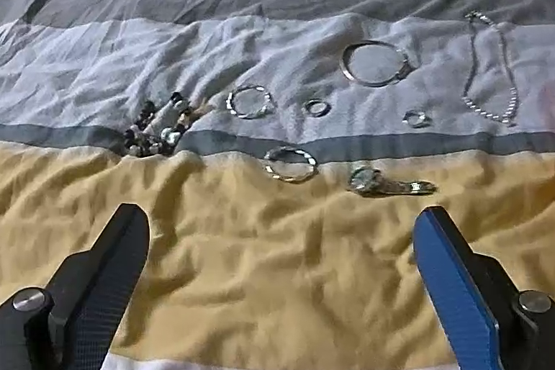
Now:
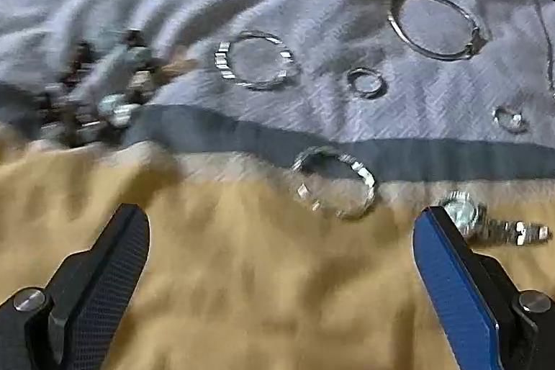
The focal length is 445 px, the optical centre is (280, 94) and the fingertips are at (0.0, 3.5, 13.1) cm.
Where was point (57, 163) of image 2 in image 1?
[136, 164]
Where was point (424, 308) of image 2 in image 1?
[331, 221]
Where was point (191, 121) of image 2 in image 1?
[210, 138]
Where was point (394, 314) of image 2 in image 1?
[308, 227]
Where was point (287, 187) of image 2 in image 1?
[260, 167]
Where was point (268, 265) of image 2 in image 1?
[245, 205]
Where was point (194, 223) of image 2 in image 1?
[209, 187]
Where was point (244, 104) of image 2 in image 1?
[240, 127]
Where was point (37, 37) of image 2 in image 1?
[120, 100]
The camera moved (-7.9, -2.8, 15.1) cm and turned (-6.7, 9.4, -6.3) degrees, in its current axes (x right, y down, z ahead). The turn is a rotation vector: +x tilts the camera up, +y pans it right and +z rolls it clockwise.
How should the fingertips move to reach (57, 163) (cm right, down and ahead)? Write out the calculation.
Same point in image 1: (136, 164)
Lens distortion: large, but it has little effect on this depth
Without the rotation = (136, 164) rotated by (6.7, -9.4, 6.3) degrees = (47, 93)
Shift in y = 93 - 163 = -70 px
Pixels from centre = 93 - 94 = -1 px
Depth = (focal length * move down - pixels from centre * move ahead) / shift = (445 * (-2.8) - (-1) * 15.1) / (-70) = (-1246 - (-15.1)) / (-70) = -1230.9 / (-70) = 17.6 cm
Right of the camera: about -9.8 cm
Down from the camera: about 3.0 cm
From the fingertips = (right, down, depth) - fingertips = (-9.8, 3.0, 17.6) - (0.0, 3.5, 13.1) = (-9.8, -0.5, 4.5) cm
Between the fingers? no
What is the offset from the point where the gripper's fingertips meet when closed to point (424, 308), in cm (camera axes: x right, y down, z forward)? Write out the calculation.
Same point in image 1: (331, 221)
Lens distortion: too large to triangulate
Depth: about 15.2 cm
Right of the camera: about 5.6 cm
Down from the camera: about 8.3 cm
From the fingertips = (right, down, depth) - fingertips = (5.6, 8.3, 15.2) - (0.0, 3.5, 13.1) = (5.6, 4.8, 2.1) cm
Between the fingers? no
